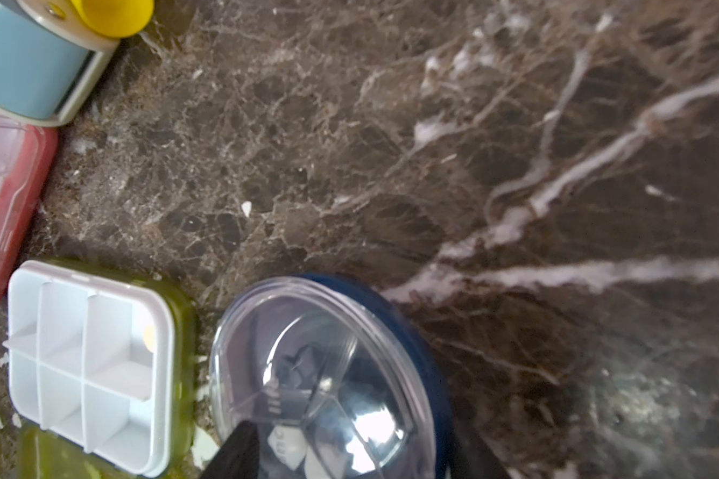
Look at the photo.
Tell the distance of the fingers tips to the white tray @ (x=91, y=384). The separation between the fingertips and the white tray @ (x=91, y=384) measures 10.3cm.
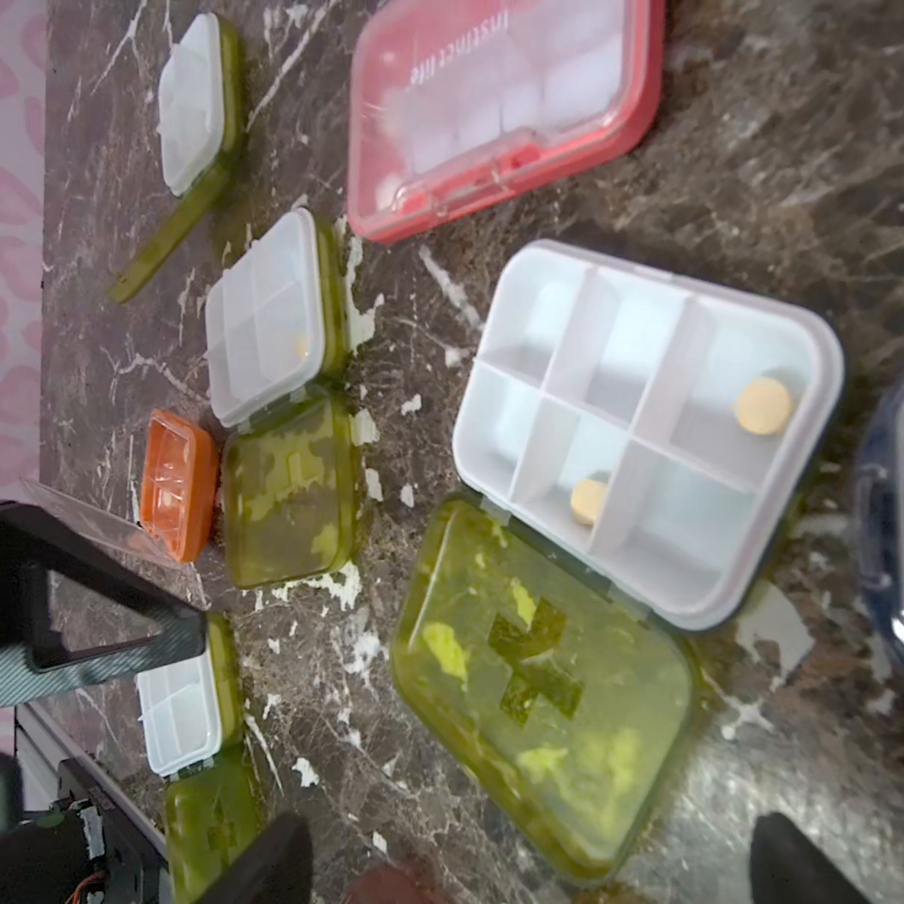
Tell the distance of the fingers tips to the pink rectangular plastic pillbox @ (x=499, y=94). The separation between the fingertips and the pink rectangular plastic pillbox @ (x=499, y=94) measures 18.7cm.
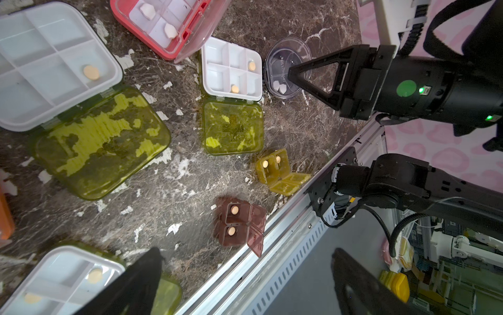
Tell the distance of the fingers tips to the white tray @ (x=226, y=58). The separation between the fingertips and the white tray @ (x=226, y=58) measures 21.8cm.
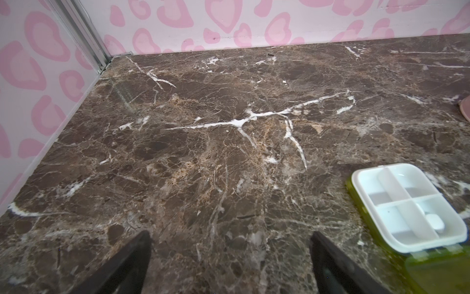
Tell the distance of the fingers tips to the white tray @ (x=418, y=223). The separation between the fingertips and the white tray @ (x=418, y=223) measures 15.7cm.
